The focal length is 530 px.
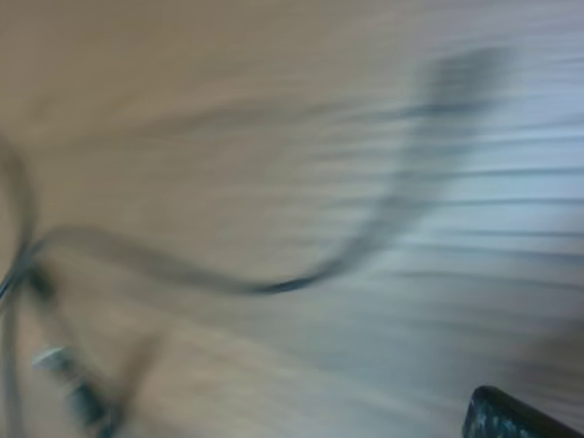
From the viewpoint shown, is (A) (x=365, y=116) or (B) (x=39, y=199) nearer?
(A) (x=365, y=116)

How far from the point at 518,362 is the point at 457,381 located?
0.078 ft

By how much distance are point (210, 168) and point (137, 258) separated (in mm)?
72

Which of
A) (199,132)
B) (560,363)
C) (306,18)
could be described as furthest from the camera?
(199,132)

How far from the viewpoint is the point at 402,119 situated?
23.5 cm

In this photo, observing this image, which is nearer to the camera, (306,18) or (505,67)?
(505,67)

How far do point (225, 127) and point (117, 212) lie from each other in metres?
0.09

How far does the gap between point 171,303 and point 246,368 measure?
0.186 feet

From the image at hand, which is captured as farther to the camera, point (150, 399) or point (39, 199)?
point (39, 199)

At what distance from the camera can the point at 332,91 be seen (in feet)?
0.82

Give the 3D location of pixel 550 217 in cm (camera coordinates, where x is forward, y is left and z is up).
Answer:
(21.2, -9.5, 0.1)

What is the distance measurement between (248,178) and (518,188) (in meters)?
0.12

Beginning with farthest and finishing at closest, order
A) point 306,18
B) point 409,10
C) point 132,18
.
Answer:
1. point 132,18
2. point 306,18
3. point 409,10

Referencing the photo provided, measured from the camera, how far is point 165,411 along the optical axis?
290 millimetres

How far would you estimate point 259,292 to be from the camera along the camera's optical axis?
0.868 ft

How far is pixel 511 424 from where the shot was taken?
3.47 inches

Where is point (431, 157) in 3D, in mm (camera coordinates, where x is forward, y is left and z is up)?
(230, -57, 26)

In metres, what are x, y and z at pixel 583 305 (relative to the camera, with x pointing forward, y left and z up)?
(0.207, -0.103, -0.031)

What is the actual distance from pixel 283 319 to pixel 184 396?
0.08 metres

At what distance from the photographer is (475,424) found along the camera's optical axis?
0.10 meters

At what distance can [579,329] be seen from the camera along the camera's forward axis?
0.682 ft

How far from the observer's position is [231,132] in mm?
273

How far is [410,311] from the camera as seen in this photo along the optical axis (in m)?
0.23
